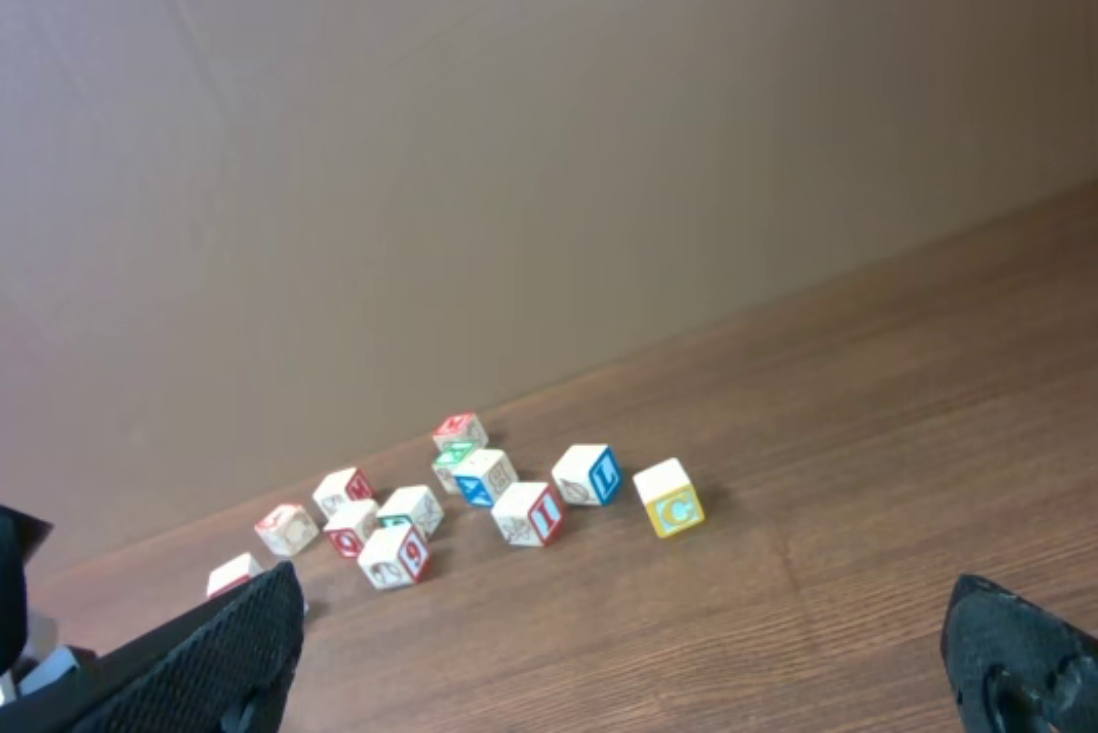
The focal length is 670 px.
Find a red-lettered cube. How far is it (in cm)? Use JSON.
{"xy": [349, 528], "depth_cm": 48.4}
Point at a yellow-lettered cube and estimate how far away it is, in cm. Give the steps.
Location: (663, 487)
Opposite edges: (654, 466), (682, 528)
Apparent size = √((682 - 654)² + (528 - 466)²) = 68 px
True size ≈ 3.9 cm
Distance from the camera = focal length × true size / apparent size = 670 × 3.9 / 68 = 38.4 cm
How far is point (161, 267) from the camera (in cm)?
57.4
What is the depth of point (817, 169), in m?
0.587
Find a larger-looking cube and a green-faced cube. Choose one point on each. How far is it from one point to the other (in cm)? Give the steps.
Larger-looking cube: pixel (487, 475), depth ≈ 48.2 cm
Green-faced cube: pixel (413, 508), depth ≈ 47.5 cm
Gap in the image plane ≈ 5.6 cm
Depth gap = 48.2 - 47.5 = 0.7 cm
Total distance = √(gap in the image plane² + depth gap²) = √(5.6² + 0.7²) = 5.6 cm
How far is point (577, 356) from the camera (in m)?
0.640
